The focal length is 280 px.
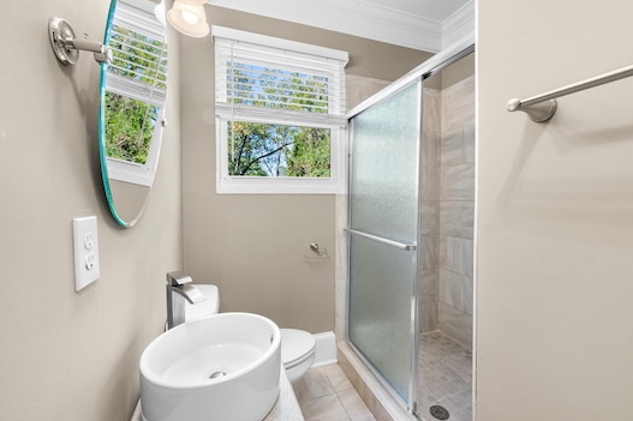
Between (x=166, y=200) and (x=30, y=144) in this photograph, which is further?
(x=166, y=200)

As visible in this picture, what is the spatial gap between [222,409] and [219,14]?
6.45 feet

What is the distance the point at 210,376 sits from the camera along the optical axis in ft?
2.71

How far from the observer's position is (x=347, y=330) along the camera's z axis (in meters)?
1.99

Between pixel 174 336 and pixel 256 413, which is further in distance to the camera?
pixel 174 336

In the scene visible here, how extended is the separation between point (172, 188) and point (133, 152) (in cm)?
66

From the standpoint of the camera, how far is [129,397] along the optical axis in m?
0.76

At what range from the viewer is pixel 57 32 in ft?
1.43

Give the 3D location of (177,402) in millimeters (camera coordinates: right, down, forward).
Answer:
(-283, 389, 583)

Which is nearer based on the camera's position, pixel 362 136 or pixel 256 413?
pixel 256 413

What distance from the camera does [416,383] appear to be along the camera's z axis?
137 centimetres

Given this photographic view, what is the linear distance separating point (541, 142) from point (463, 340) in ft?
6.34

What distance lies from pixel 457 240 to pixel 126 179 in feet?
6.94

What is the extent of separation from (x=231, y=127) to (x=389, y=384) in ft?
5.67

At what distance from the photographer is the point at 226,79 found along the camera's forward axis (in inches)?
65.9

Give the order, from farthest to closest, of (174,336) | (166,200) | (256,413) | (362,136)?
(362,136)
(166,200)
(174,336)
(256,413)

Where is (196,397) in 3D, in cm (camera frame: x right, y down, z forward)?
(-24, 38, 58)

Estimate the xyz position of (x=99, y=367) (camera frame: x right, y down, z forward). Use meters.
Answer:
(-0.45, 0.33, 0.59)

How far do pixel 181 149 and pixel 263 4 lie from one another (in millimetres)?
1061

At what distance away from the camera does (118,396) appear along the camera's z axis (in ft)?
2.27

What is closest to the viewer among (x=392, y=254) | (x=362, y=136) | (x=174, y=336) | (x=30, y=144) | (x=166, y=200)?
(x=30, y=144)

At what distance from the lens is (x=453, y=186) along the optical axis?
7.00 feet

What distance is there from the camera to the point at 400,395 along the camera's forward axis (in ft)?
4.75
